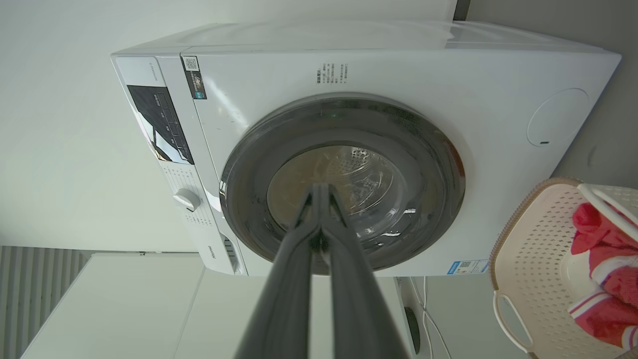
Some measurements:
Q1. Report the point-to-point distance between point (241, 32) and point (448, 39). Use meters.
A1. 0.45

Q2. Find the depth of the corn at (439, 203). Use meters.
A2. not in this picture

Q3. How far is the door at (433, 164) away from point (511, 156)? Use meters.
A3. 0.18

